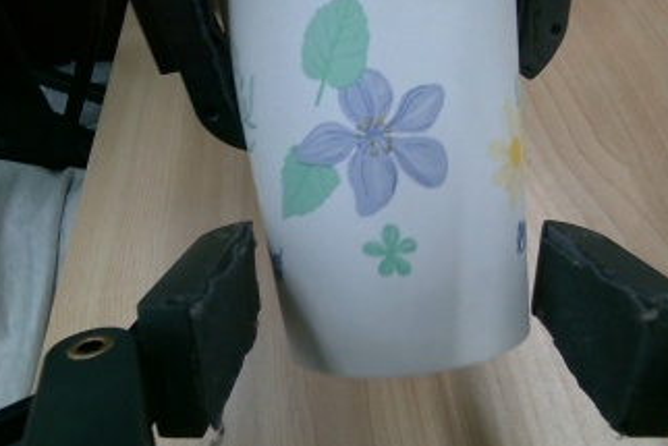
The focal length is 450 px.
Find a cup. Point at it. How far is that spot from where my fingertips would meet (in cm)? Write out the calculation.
Where the fingertips would meet: at (395, 254), depth ≈ 11.2 cm
Cup: at (378, 77), depth ≈ 6.5 cm
Ahead = object depth - fingertip depth = 6.5 - 11.2 = -4.7 cm
Right of the fingertips ≈ -0.6 cm
Down from the fingertips ≈ -2.8 cm
Straight-line distance = sqrt(ahead^2 + right^2 + down^2) = sqrt((-4.7)^2 + (-0.6)^2 + (-2.8)^2) = 5.5 cm
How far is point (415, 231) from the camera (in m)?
0.07
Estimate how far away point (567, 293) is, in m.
0.08
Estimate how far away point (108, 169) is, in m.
0.24
